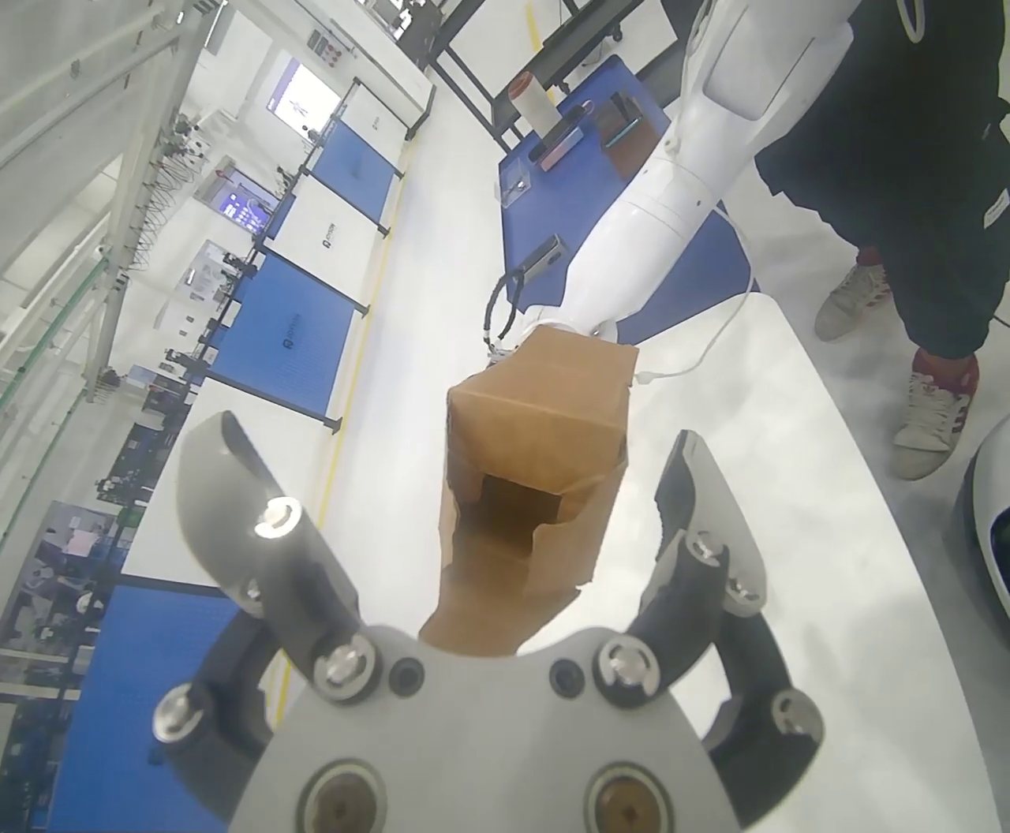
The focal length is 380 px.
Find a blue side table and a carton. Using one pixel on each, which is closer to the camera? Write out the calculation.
Blue side table: at (568, 200), depth ~ 80.6 cm
Carton: at (546, 409), depth ~ 16.0 cm
Compare the depths: 16.0 < 80.6
Closer to the camera: carton
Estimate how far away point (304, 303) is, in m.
3.575
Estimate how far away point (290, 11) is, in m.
4.322
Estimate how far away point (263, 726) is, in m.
0.068
